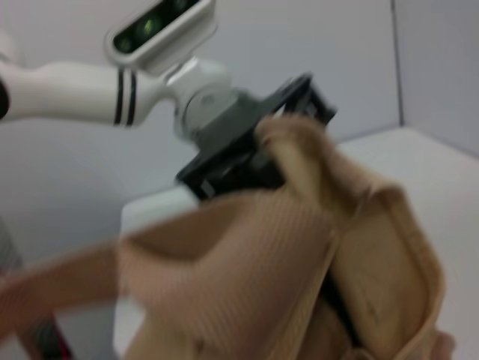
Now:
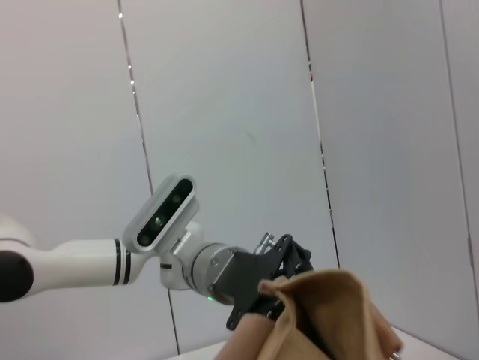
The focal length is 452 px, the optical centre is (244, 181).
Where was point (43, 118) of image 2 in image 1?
out of view
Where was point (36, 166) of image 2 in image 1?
out of view
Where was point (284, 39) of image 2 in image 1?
out of view
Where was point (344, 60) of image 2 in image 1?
out of view
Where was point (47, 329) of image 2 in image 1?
[78, 150]
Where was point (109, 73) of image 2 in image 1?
out of view
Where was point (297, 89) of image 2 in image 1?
out of view
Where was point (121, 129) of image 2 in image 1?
out of view
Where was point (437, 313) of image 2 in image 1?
out of view
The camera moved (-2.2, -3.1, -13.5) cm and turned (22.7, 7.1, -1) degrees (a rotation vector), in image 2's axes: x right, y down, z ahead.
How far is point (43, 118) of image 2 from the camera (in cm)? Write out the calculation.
Match in image 1: out of view, so can't triangulate
Estimated depth: about 86.4 cm
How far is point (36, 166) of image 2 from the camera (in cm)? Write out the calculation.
Match in image 1: out of view, so can't triangulate
Estimated depth: about 86.3 cm
